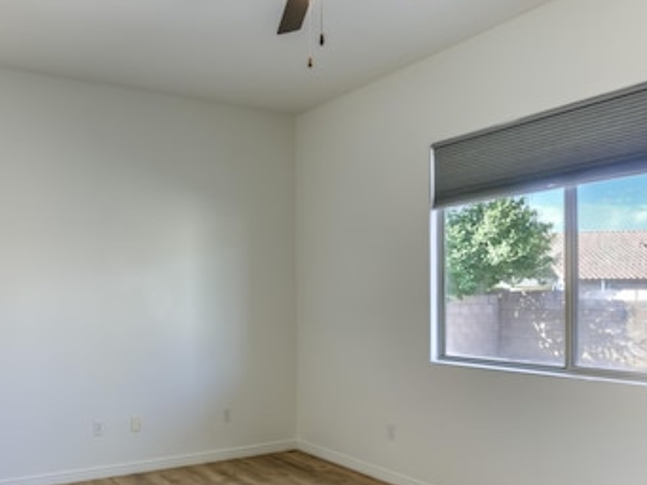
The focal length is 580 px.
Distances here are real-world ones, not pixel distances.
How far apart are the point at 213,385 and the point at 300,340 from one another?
3.00 feet

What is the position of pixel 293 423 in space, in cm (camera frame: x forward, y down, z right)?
(514, 163, -28)

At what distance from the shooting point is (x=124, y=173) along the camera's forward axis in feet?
14.3

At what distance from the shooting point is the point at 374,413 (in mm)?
4419

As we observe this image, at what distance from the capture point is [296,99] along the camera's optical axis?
4.98 metres

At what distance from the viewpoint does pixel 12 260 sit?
3.78 m

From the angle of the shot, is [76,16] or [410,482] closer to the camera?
[76,16]

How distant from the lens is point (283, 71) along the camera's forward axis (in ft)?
14.3

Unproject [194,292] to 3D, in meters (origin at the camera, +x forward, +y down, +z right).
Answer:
(4.65, 0.41, -1.06)

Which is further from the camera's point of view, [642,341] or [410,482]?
[410,482]

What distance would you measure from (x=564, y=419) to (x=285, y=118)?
10.9ft

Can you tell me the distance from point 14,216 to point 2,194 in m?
0.17

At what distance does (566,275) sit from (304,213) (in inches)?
89.8

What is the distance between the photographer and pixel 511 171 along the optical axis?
12.5ft

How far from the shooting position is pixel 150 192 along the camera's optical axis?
449 centimetres

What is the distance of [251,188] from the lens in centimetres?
508

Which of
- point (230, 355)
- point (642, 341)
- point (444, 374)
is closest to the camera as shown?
point (642, 341)

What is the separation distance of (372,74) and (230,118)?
48.8 inches

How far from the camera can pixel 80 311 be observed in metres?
4.04

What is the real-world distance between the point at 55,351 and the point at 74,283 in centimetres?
52

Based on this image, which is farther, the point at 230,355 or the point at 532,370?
the point at 230,355

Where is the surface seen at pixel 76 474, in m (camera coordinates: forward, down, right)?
(3.87, 1.69, -1.79)

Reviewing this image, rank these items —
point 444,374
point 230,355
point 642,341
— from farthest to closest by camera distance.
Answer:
point 230,355, point 444,374, point 642,341
